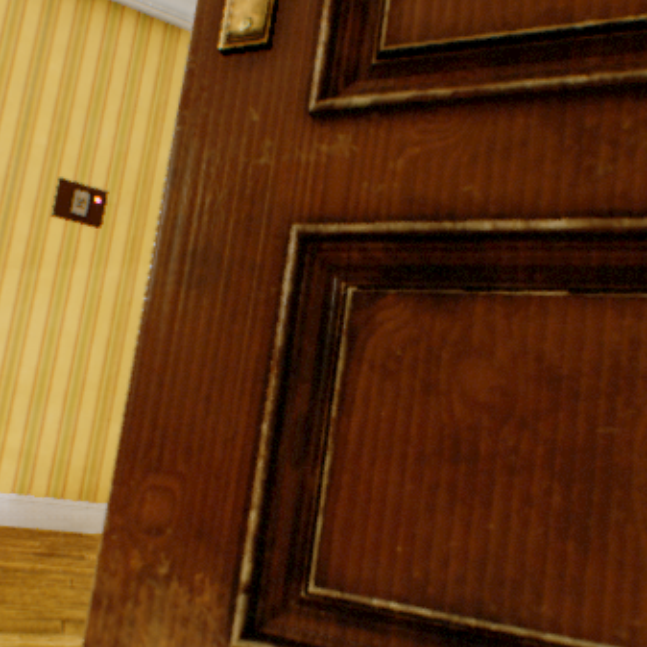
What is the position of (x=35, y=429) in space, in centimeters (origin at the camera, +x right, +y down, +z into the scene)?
(-150, 56, 313)

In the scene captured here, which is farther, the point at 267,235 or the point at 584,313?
the point at 267,235

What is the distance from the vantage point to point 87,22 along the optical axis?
3666mm

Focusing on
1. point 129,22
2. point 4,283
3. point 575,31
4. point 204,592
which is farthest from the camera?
point 129,22

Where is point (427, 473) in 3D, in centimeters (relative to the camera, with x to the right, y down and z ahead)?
(10, 15, 60)

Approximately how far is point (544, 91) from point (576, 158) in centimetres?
8

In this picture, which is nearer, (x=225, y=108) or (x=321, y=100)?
(x=321, y=100)

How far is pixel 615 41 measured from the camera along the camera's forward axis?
0.69 m

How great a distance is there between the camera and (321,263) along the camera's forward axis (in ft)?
2.37

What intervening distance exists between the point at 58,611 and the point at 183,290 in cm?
123

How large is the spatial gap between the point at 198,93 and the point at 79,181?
291cm

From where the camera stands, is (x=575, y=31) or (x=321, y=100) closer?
(x=575, y=31)

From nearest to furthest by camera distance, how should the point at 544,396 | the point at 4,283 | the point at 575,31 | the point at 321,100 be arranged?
the point at 544,396
the point at 575,31
the point at 321,100
the point at 4,283

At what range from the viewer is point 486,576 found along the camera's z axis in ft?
1.83

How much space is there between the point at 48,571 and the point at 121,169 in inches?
91.1

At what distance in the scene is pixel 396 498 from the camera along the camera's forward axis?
0.60 metres

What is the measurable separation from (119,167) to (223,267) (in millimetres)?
3101

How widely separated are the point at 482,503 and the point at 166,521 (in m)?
0.36

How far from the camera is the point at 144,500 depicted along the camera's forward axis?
70 centimetres

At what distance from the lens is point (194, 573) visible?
2.16 feet

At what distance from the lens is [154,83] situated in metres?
3.76

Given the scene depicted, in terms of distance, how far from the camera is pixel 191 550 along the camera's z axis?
26.3 inches

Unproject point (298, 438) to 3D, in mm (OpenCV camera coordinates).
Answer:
(-28, 131, 671)
